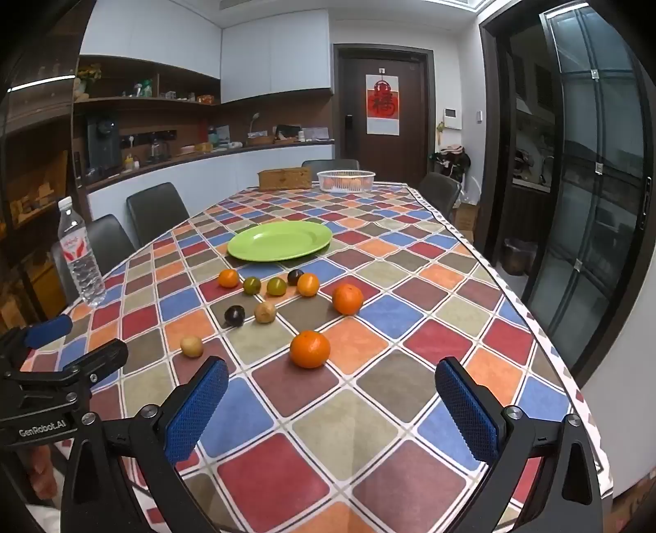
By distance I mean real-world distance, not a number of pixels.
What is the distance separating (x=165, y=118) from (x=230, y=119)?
0.768 metres

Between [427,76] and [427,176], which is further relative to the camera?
[427,76]

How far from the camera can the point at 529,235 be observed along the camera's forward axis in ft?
5.859

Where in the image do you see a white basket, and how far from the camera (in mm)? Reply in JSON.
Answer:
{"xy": [345, 181], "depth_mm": 971}

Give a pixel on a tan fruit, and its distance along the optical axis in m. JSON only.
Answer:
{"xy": [192, 347], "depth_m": 0.242}

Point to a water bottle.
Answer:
(80, 254)

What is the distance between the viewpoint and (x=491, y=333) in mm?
274

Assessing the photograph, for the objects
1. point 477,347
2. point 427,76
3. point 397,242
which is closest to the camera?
point 477,347

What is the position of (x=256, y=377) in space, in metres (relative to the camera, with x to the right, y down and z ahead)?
(-0.076, 0.095, 0.234)

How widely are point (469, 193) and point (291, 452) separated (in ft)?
7.732

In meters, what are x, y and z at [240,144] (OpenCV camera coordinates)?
(-0.878, -1.318, 2.036)

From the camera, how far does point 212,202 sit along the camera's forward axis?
170.4cm

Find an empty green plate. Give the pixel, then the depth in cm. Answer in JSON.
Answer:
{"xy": [280, 241], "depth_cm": 53.6}

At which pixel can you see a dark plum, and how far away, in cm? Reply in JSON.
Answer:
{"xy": [235, 315], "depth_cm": 29.3}

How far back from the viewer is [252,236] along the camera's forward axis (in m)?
0.545

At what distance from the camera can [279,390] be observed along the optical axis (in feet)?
0.724

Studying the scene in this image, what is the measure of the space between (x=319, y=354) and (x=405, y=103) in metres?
2.682

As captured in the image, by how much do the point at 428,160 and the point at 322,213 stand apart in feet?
6.552

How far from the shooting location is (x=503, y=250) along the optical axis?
184.3cm

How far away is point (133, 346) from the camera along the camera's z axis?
0.256m

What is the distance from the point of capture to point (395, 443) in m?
0.170

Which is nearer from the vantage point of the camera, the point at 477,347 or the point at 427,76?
the point at 477,347
